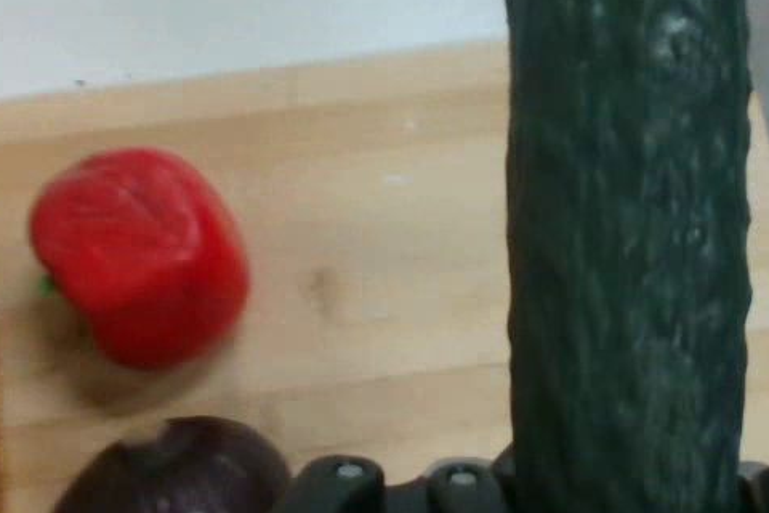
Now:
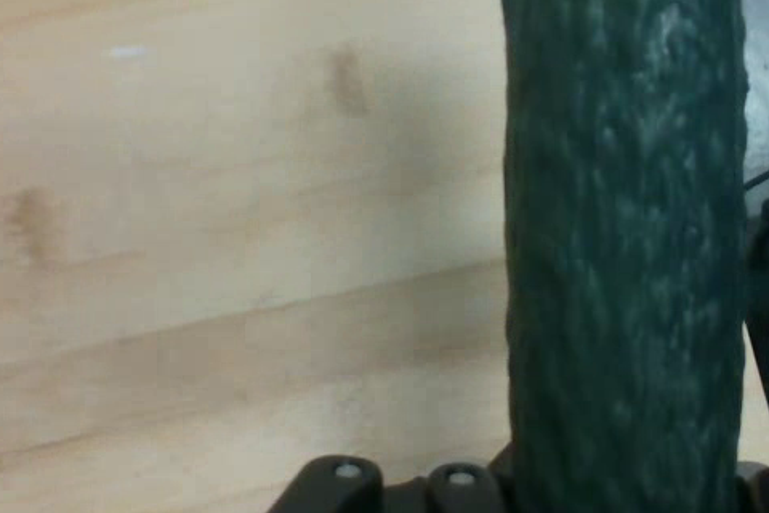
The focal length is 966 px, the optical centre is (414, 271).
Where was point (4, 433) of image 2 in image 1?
[296, 437]
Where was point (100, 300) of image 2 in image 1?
[369, 349]
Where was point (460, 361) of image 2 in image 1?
hidden
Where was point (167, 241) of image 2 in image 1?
[418, 311]
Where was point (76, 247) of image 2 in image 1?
[354, 310]
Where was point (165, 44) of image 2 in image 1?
[424, 175]
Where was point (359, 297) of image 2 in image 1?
hidden
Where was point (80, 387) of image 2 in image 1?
[352, 408]
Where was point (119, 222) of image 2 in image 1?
[385, 295]
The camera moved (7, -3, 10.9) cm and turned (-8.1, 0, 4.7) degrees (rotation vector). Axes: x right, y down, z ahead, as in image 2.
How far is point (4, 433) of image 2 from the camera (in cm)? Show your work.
In image 1: (296, 437)
Lens distortion: small
With the camera's turn undone = (296, 437) rotated by (8.1, 0, -4.7) degrees = (306, 308)
Disparity in x = 306 - 4 = 302 px
Pixels from centre = 306 - 414 = -108 px
Depth = (focal length * move right - pixels from centre * move ahead) / disparity = (966 * 7 - (-108) * 10.9) / 302 = (6762 - (-1177.2)) / 302 = 7939.2 / 302 = 26.3 cm
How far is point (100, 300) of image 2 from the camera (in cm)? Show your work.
In image 1: (369, 349)
Lens distortion: small
With the camera's turn undone = (369, 349) rotated by (8.1, 0, -4.7) degrees = (370, 216)
Disparity in x = 370 - 100 = 270 px
Pixels from centre = 370 - 414 = -44 px
Depth = (focal length * move right - pixels from centre * move ahead) / disparity = (966 * 7 - (-44) * 10.9) / 270 = (6762 - (-479.6)) / 270 = 7241.6 / 270 = 26.8 cm
